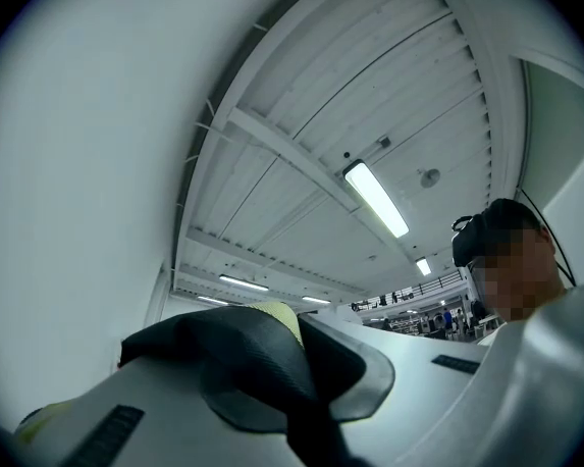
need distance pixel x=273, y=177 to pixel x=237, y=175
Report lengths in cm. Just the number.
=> 43.2
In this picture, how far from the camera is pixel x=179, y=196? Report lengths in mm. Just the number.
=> 1533
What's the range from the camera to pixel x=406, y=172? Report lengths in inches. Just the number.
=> 56.1
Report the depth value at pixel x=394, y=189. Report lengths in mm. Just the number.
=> 1593
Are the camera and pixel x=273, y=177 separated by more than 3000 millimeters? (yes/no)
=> no
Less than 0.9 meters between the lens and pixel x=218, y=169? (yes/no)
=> no
